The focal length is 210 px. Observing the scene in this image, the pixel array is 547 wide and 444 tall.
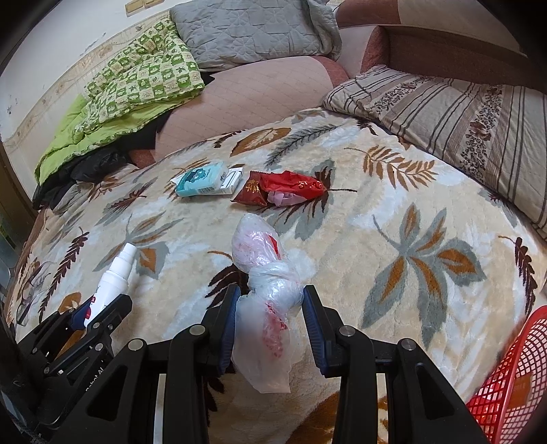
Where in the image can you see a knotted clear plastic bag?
(264, 283)

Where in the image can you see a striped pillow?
[462, 112]

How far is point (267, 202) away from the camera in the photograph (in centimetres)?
26.7

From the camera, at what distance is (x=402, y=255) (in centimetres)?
17.9

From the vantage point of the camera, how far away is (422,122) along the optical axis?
31.1 centimetres

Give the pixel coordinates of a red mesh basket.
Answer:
[513, 375]

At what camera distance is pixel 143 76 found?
1.316 feet

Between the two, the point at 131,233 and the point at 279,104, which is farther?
the point at 279,104

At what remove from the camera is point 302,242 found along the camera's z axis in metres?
0.221

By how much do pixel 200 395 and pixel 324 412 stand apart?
11.3 centimetres

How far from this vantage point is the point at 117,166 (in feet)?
1.618

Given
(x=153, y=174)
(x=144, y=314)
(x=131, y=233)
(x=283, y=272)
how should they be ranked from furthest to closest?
1. (x=153, y=174)
2. (x=131, y=233)
3. (x=144, y=314)
4. (x=283, y=272)

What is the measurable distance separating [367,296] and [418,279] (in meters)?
0.057

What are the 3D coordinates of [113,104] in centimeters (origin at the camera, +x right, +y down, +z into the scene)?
(-45.8, -38.5, 39.3)

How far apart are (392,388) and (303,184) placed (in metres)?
0.241

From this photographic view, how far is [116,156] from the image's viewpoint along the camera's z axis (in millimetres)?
469

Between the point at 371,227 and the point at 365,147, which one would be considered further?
the point at 365,147

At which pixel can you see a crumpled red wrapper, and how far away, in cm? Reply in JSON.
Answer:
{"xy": [284, 187], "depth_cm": 25.4}

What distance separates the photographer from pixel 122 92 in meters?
0.393

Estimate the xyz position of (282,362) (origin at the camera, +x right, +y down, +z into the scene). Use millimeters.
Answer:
(7, 67, 97)

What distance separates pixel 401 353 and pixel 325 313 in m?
0.039
